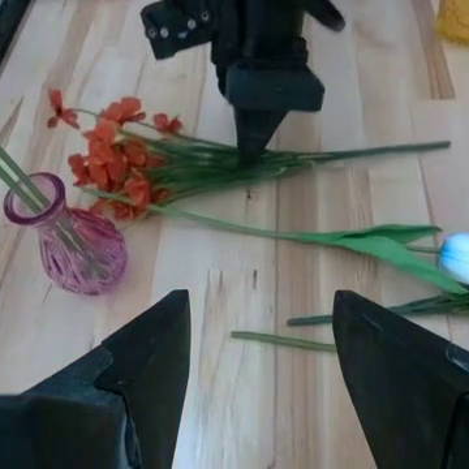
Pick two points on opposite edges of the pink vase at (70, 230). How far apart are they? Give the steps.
Actual span: about 4.4 cm
Opposite edges: (42, 259), (88, 213)
Apparent span = sqrt((88 - 42)^2 + (259 - 213)^2) = 65 px
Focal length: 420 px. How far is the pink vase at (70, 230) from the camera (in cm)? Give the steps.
Depth = focal length * actual span / apparent span = 420 * 4.4 / 65 = 28.4 cm
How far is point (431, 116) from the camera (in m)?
0.385
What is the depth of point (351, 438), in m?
0.270
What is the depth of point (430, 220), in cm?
33.6
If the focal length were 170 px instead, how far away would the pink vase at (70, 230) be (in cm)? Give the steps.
Depth = focal length * actual span / apparent span = 170 * 4.4 / 65 = 11.5 cm
